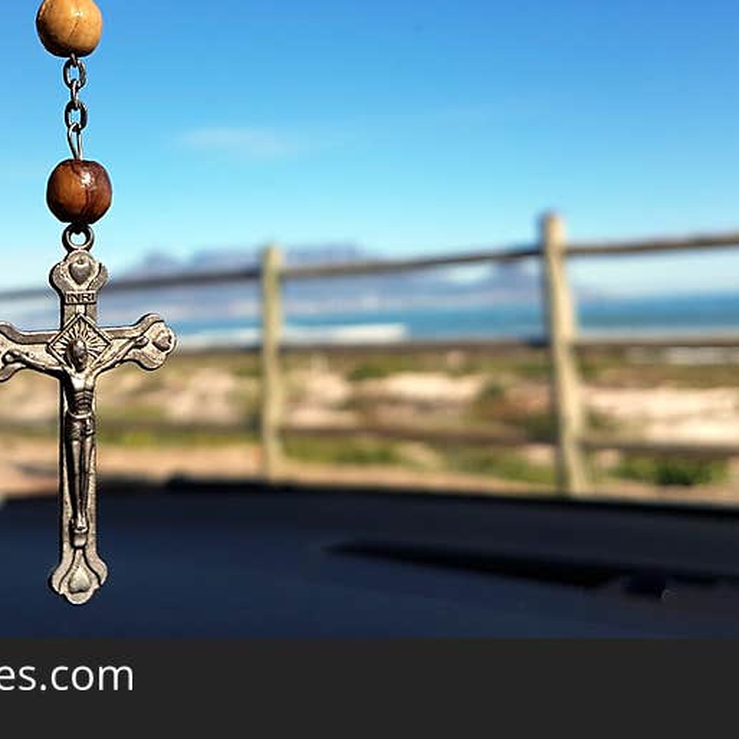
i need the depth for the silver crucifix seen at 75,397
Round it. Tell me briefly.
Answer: The silver crucifix seen at 75,397 sits 18 cm from the camera.
